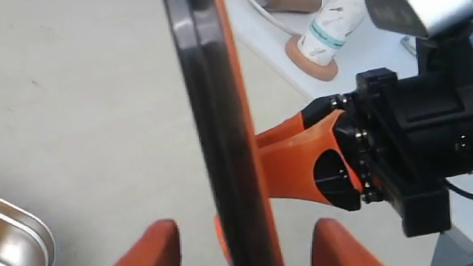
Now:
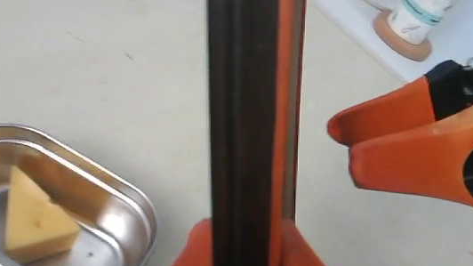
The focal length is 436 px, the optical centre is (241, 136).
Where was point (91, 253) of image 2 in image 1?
out of view
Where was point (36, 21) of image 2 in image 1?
out of view
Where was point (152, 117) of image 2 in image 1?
[58, 144]
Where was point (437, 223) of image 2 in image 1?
hidden
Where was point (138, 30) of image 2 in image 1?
[45, 57]
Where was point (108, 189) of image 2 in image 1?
[5, 218]
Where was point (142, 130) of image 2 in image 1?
[47, 157]
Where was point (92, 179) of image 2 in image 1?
out of view
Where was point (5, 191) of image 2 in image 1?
out of view
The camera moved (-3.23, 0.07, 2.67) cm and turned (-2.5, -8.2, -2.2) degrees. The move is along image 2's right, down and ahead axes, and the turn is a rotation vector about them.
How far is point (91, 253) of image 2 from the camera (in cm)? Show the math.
Match in image 1: out of view, so can't triangulate
Depth ≈ 34.8 cm
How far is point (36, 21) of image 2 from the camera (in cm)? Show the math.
Match in image 1: out of view, so can't triangulate
Depth ≈ 49.7 cm
